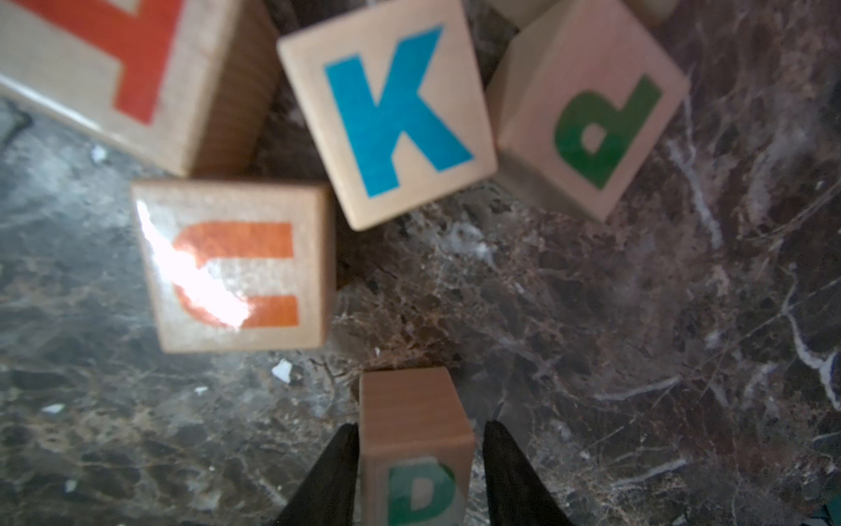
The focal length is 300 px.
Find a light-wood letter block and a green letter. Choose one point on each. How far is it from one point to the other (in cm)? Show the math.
Light-wood letter block: pixel (381, 68), depth ~ 4.7 cm
Green letter: pixel (588, 110), depth ~ 5.5 cm
Difference across the image ~ 3.8 cm
Depth difference = 5.5 - 4.7 = 0.8 cm
Total distance = sqrt(difference across the image**2 + depth difference**2) = sqrt(3.8**2 + 0.8**2) = 3.9 cm
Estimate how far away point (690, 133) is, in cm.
9.4
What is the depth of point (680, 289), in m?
0.113
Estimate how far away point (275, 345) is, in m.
0.058
